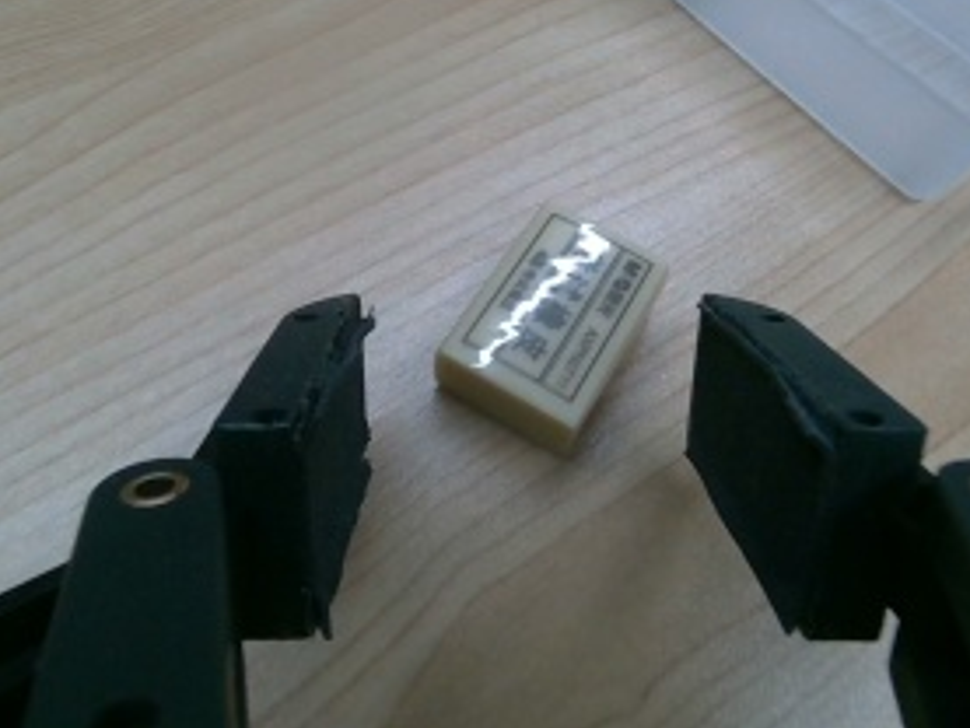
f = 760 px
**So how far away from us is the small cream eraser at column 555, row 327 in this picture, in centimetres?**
Approximately 11.0 cm.

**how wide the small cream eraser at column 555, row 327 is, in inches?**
I'd put it at 0.9 in.

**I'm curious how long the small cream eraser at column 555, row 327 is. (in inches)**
It comes to about 1.3 in.

